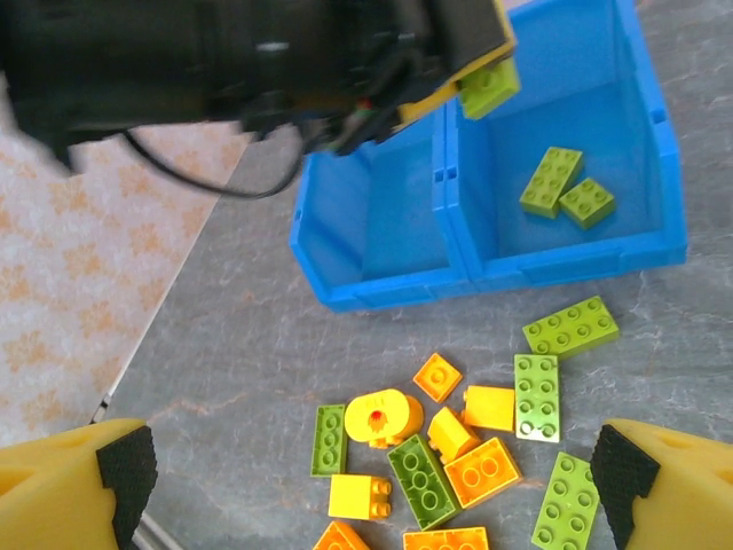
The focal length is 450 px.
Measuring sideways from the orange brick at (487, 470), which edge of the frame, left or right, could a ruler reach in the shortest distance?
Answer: Right.
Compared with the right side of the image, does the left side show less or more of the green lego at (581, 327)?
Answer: Less.
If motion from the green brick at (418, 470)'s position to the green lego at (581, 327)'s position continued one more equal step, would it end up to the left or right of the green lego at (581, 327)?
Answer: Right.
